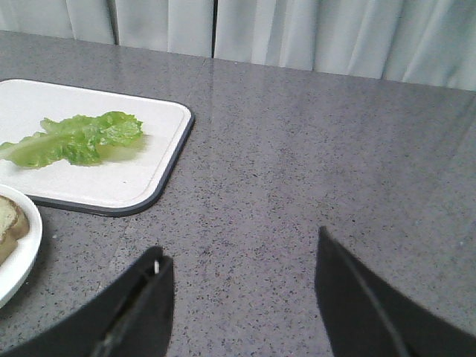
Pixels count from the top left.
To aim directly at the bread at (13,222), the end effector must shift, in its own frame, down.
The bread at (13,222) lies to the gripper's left.
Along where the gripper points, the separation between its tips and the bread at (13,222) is 19.7 cm.
